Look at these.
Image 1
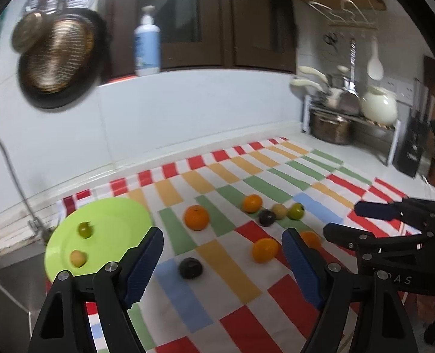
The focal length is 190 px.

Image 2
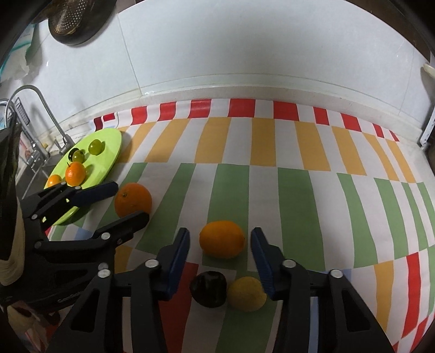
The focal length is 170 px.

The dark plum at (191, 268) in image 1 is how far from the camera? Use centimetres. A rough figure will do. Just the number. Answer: 20
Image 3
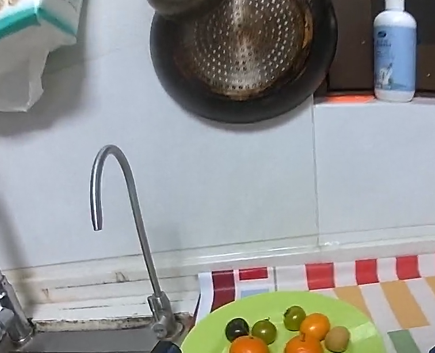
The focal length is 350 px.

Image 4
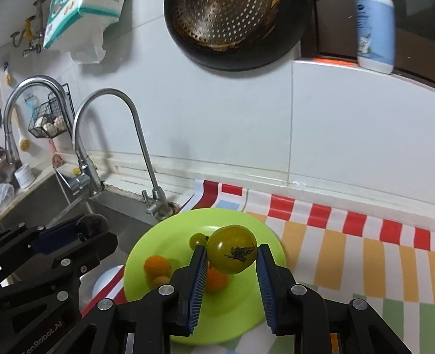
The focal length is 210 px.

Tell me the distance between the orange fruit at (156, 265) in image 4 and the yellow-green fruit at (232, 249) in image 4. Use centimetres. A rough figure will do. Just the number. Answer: 18
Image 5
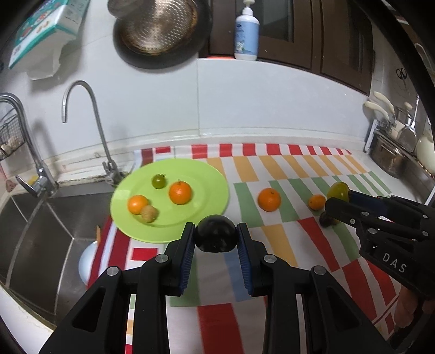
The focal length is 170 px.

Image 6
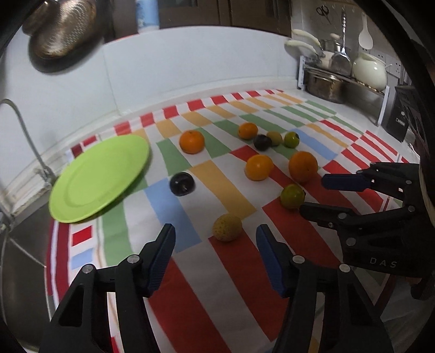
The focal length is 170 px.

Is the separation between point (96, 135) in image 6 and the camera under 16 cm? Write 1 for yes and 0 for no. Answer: 0
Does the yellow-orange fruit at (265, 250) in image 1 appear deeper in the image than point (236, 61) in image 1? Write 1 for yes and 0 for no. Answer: 0
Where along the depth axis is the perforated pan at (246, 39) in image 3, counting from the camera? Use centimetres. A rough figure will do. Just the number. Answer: 39
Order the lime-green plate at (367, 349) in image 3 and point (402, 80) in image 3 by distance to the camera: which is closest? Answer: lime-green plate at (367, 349) in image 3
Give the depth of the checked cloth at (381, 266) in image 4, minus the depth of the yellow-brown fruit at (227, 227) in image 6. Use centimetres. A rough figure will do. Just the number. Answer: 7
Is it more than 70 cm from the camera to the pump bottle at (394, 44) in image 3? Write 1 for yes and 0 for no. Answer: 0
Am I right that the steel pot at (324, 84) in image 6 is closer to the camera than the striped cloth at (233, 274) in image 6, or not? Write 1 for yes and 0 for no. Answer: 0
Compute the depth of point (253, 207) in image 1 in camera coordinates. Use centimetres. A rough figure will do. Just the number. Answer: 30
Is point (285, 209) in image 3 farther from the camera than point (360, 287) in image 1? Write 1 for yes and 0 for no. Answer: 1
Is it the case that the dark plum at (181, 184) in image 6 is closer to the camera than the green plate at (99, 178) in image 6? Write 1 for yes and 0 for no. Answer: 1
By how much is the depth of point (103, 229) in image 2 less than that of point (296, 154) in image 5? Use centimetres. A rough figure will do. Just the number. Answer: 34
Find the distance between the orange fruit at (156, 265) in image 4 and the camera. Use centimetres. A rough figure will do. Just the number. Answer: 24
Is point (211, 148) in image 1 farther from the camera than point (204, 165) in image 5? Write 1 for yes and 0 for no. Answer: 1
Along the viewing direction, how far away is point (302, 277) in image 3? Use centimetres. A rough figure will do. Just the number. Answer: 47
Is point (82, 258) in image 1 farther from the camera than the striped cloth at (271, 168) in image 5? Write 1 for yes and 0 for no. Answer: 0
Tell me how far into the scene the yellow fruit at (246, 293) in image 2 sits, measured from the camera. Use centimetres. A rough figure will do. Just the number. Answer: 9
